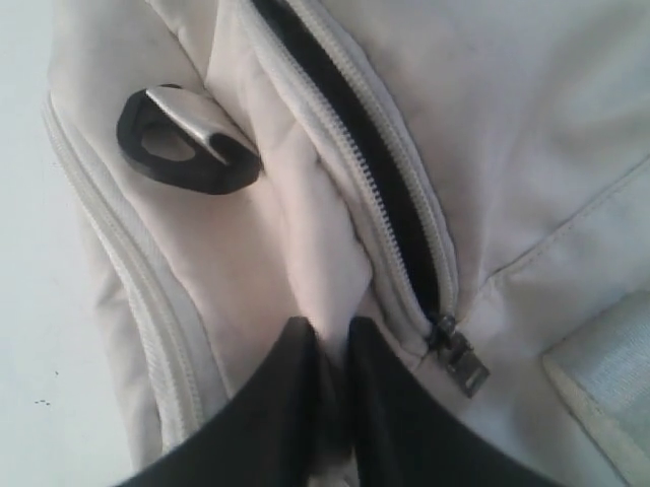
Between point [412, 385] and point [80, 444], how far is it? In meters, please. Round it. 0.25 m
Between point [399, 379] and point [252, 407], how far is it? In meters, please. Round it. 0.03 m
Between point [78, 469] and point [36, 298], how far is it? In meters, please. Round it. 0.10 m
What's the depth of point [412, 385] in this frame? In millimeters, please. 89 mm
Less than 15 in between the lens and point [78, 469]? Yes
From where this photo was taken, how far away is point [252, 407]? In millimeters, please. 81 mm
